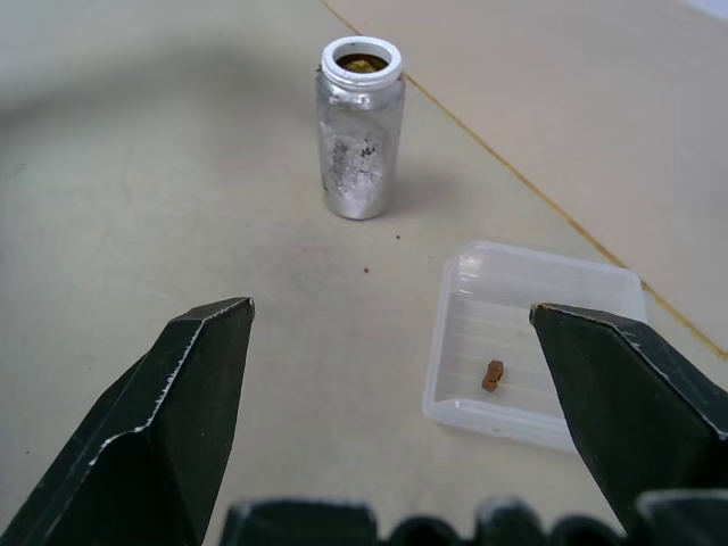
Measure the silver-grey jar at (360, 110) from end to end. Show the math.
Real size ≈ 11.3 cm
Endpoints: (360, 36), (360, 218)
Size in pixels = 218 - 36 = 182 px
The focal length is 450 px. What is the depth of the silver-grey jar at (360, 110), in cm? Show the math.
Distance = focal length * real size / size in pixels = 450 * 11.3 / 182 = 27.9 cm
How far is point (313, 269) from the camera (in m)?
0.29
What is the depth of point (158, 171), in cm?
34.3
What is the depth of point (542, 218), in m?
0.32
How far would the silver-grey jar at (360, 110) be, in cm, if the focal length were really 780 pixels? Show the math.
Distance = focal length * real size / size in pixels = 780 * 11.3 / 182 = 48.4 cm
